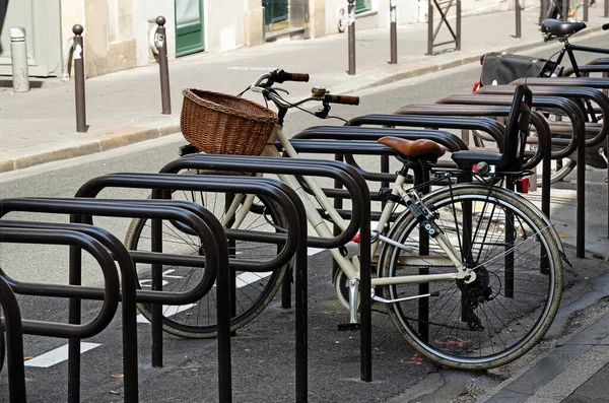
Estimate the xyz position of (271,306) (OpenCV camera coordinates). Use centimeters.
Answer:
(-18, 56, 631)

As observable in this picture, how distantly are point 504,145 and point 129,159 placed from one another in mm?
6566

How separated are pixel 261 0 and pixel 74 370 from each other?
1729 cm

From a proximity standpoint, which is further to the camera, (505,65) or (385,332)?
(505,65)

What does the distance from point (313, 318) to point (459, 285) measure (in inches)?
42.4

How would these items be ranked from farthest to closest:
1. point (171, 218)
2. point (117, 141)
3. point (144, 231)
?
point (117, 141) → point (144, 231) → point (171, 218)

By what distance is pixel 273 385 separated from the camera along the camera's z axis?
16.7ft

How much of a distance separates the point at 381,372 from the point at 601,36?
67.0 ft

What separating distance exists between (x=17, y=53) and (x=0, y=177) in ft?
15.7

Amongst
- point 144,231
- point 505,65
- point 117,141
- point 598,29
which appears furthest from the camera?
point 598,29

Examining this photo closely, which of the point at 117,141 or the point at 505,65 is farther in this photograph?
the point at 117,141

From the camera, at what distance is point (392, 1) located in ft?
57.4

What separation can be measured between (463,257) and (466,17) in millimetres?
23214

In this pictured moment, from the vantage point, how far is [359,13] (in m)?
24.3

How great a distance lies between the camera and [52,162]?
11.3 meters

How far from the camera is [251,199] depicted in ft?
18.6

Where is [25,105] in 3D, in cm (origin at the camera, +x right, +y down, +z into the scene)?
(-344, -119, 1453)

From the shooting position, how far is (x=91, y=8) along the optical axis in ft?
55.1

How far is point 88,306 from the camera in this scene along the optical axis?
6.34 metres

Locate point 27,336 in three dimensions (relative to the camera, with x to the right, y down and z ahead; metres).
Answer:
(-1.36, 0.66, 5.78)

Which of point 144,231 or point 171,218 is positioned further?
point 144,231

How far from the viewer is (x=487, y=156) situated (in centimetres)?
518

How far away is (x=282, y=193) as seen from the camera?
4410 mm
